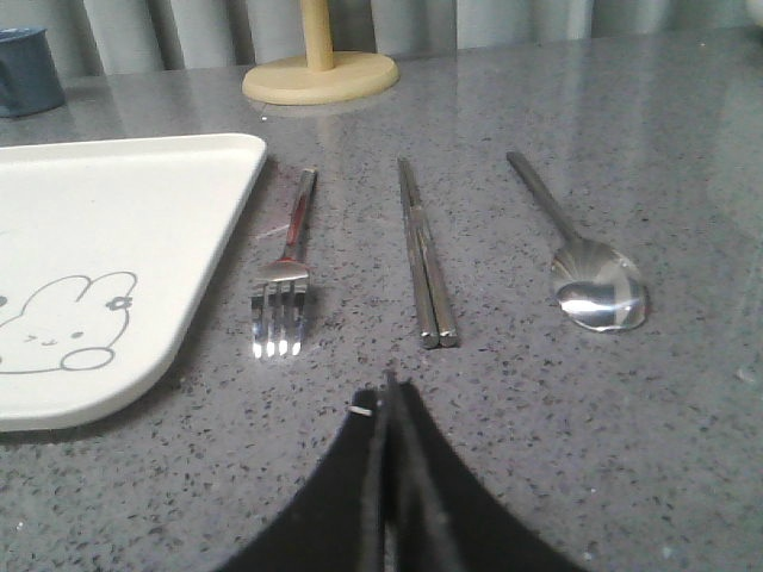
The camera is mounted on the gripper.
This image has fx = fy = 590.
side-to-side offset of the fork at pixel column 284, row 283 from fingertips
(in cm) 4.4 cm left
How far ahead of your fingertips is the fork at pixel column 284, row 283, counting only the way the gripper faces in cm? 13.4 cm
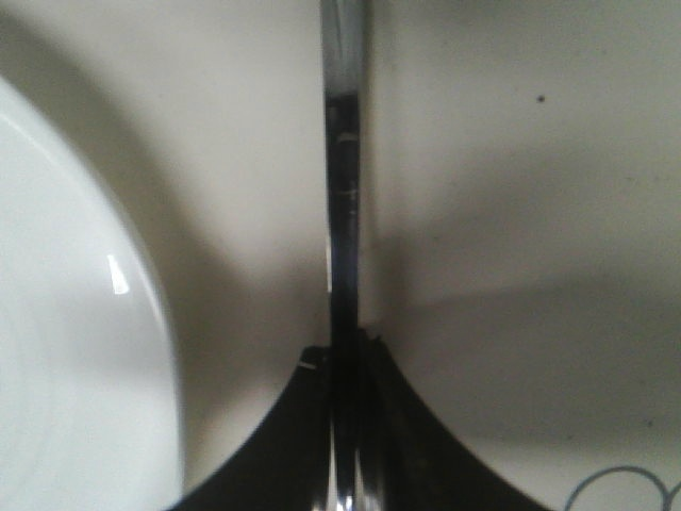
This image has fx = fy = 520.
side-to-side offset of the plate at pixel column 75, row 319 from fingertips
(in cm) 6.5 cm left
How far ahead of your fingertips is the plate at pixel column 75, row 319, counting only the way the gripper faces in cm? 1.1 cm
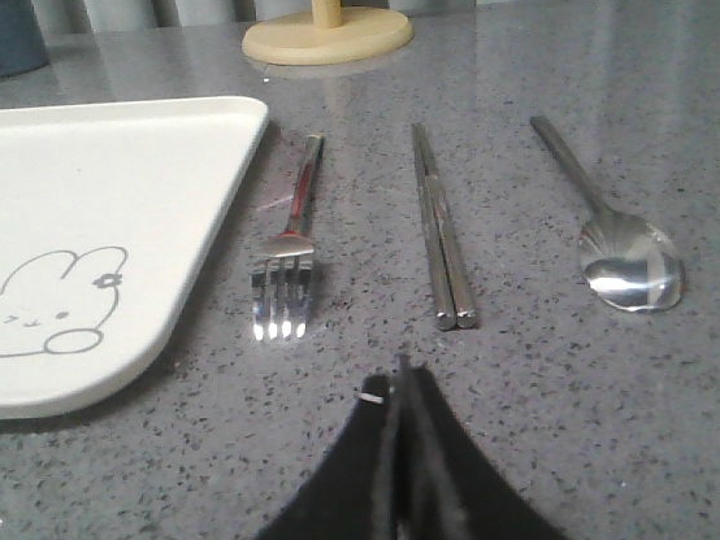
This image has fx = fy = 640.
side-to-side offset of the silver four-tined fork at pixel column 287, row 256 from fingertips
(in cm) 4.4 cm left
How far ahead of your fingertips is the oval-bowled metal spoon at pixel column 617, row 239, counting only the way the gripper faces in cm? 14.5 cm
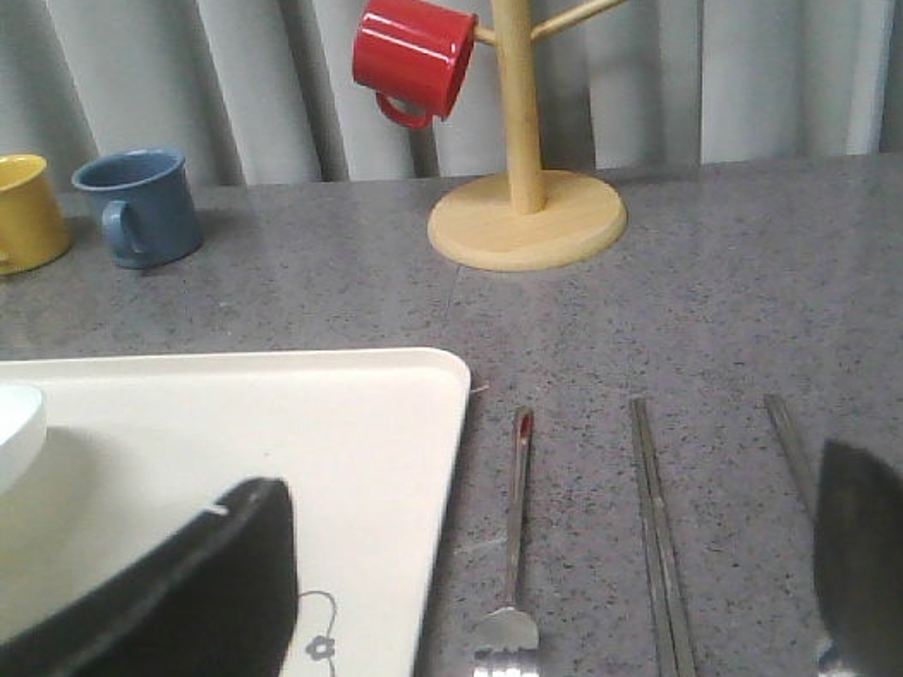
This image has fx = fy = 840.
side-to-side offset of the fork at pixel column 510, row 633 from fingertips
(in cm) 1.7 cm left
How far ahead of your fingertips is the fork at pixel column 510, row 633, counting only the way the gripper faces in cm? 16.8 cm
